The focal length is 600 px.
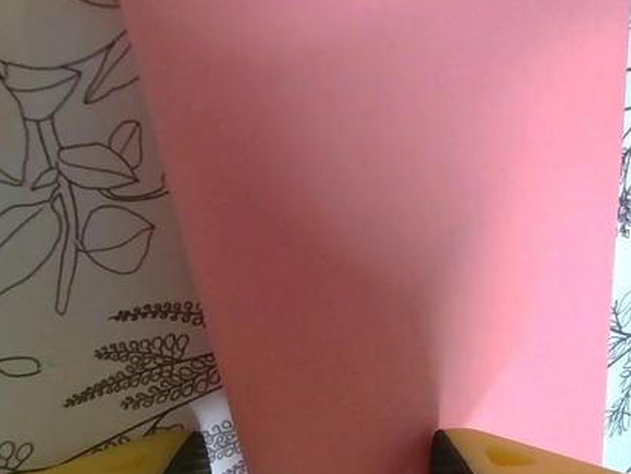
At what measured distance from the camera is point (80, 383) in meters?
0.080

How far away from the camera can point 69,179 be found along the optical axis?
0.071 m

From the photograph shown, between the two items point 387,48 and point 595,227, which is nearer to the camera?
point 387,48

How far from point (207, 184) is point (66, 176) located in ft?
0.056

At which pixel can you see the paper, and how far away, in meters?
(378, 176), 0.086 meters

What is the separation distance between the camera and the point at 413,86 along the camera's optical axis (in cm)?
8.4

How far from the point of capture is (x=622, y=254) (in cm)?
13.0

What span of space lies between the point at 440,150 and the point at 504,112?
0.54 inches

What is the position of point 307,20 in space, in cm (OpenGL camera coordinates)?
(-0.1, 2.7, -7.4)

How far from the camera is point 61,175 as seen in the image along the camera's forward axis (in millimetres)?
71

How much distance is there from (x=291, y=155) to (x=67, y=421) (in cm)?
4.8

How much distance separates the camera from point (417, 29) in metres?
0.082

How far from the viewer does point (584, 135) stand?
0.108 m

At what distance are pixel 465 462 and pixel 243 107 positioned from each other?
2.11 inches

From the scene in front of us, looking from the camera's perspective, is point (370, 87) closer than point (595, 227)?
Yes

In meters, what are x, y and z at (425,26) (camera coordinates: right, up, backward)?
(0.015, 0.029, -0.082)

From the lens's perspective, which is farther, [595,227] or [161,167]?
[595,227]

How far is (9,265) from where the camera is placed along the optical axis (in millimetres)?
71
